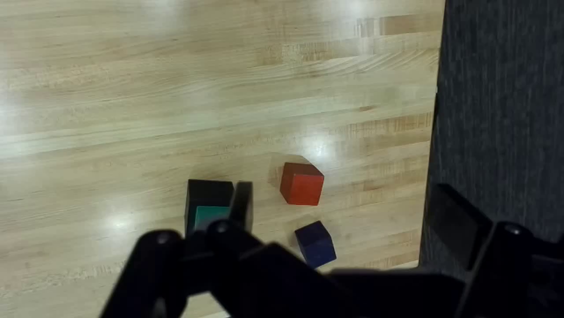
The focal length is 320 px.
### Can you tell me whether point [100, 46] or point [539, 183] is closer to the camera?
point [100, 46]

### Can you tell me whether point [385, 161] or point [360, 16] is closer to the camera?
point [360, 16]

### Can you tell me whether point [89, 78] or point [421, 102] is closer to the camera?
point [89, 78]

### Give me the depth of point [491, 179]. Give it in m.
2.111

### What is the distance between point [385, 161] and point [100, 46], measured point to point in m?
0.464

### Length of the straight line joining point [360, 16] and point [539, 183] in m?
2.463

